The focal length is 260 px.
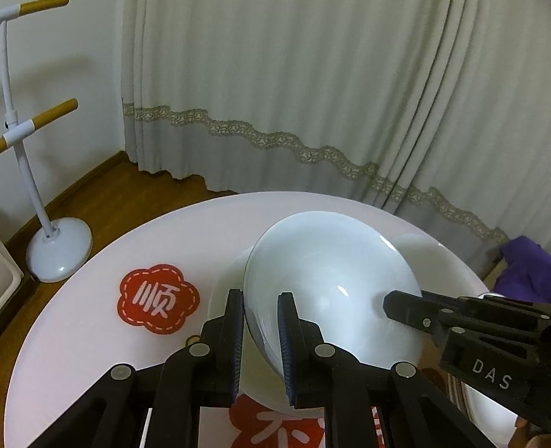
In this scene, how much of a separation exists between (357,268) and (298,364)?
11.8 cm

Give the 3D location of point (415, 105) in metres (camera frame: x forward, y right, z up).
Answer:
(0.815, 0.511, 0.424)

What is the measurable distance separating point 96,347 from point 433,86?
108.6 cm

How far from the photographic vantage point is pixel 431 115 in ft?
2.64

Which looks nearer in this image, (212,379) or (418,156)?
(212,379)

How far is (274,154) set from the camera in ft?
4.01

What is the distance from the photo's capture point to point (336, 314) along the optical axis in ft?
0.58

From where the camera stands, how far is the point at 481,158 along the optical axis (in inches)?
30.12

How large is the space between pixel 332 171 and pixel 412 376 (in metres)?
1.13

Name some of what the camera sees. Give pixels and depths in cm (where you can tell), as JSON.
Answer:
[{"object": "white bowl", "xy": [327, 275], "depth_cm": 18.3}, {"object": "white stand", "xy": [22, 148]}, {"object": "purple cloth", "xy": [530, 271]}, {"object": "red flower sticker", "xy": [157, 301]}, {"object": "round pink table", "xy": [89, 360], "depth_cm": 18.6}]

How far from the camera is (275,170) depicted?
4.143ft

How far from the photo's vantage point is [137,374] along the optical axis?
65 millimetres

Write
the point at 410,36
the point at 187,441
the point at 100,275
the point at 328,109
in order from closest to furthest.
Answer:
the point at 187,441 < the point at 100,275 < the point at 410,36 < the point at 328,109

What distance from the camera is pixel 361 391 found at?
0.194ft

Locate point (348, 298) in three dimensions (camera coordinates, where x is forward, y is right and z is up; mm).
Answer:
(180, 52, -52)

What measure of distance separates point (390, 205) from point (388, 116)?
37.4cm

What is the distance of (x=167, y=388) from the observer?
0.06 m

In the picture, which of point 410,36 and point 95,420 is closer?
point 95,420
